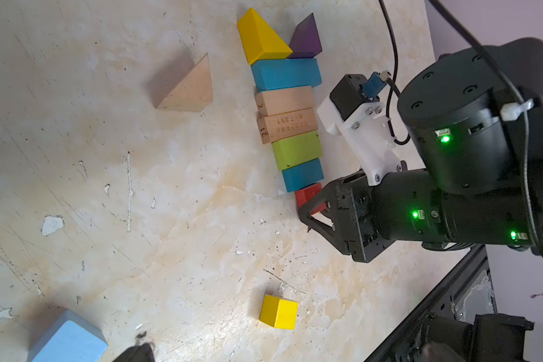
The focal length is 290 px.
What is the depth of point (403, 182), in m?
0.24
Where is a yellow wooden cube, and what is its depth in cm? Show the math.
Position in the image: (278, 314)
Edges: (261, 308), (295, 316)
Apparent size = √((295 − 261)² + (316 − 308)²) = 35 px
True size ≈ 3.4 cm
Distance from the camera = focal length × true size / apparent size = 290 × 3.4 / 35 = 28.2 cm
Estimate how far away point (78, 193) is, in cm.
20.9
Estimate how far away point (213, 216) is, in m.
0.27
